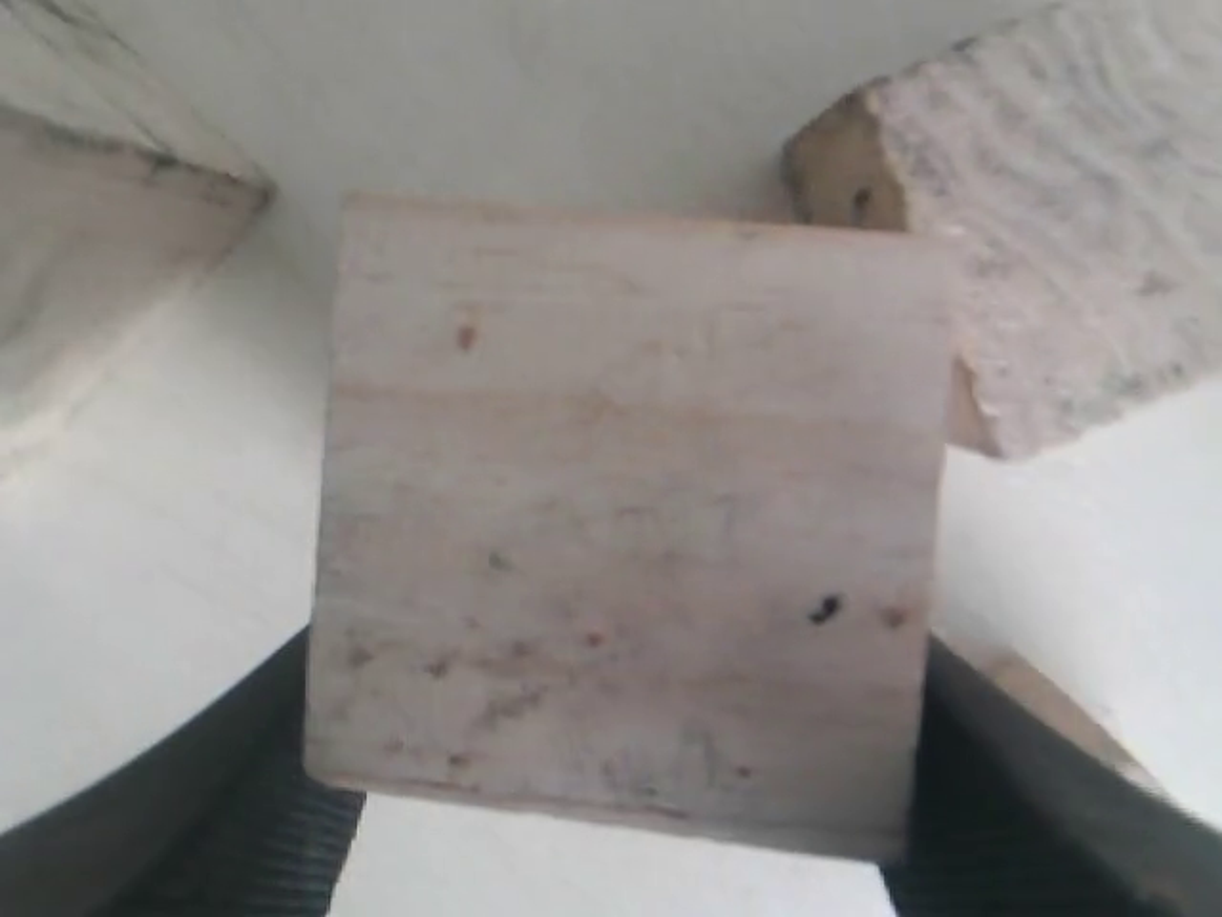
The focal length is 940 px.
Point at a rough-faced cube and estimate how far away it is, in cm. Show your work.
Location: (1032, 213)
Endpoints: (978, 37), (1138, 402)
Size in the image = √((1138 - 978)² + (402 - 37)²) = 399 px
Actual size ≈ 4.8 cm
Depth = focal length · actual size / size in the image = 940 · 4.8 / 399 = 11.3 cm
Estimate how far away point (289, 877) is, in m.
0.091
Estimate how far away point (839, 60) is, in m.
0.156
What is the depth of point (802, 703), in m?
0.084
